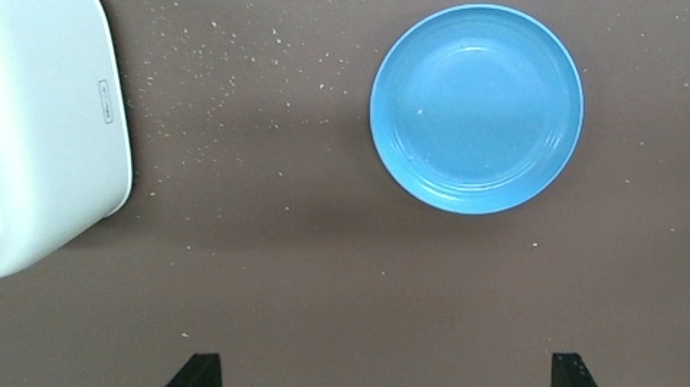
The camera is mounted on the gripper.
Under 10 cm from my fingertips to the toaster? Yes or no? No.
Up or down in my own frame, to aim at the blue plate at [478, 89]? Up.
What's the left-right separation from the fingertips to the blue plate? (in cm) Round it. Right by 6 cm.
